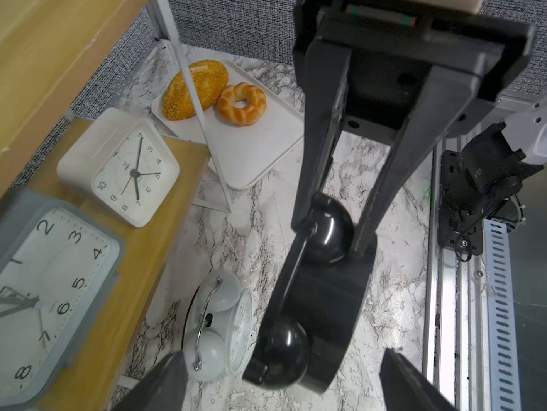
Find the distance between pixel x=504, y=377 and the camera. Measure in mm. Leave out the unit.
355
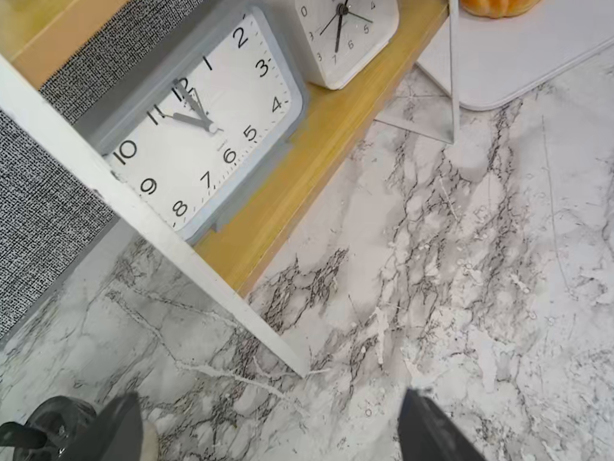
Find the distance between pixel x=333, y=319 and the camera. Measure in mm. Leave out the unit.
394
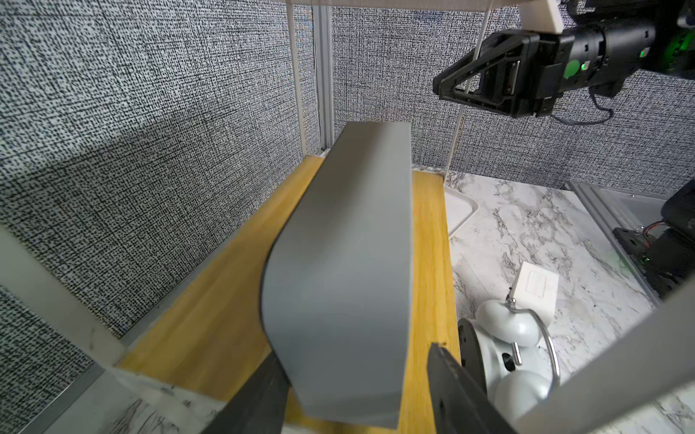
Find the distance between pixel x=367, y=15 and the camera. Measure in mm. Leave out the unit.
610
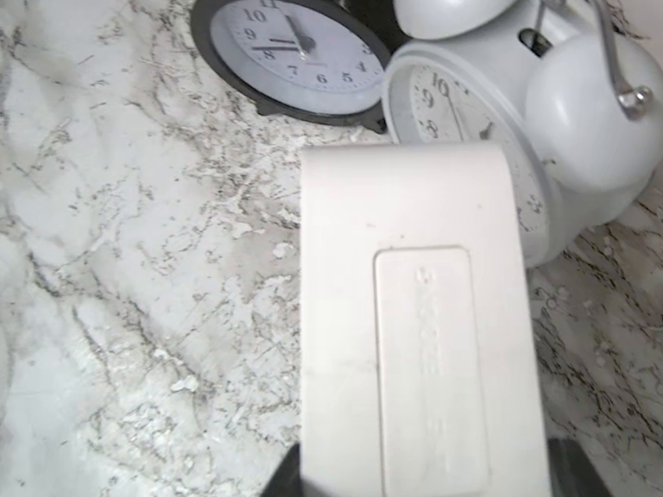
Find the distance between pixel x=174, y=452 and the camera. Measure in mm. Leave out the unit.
268
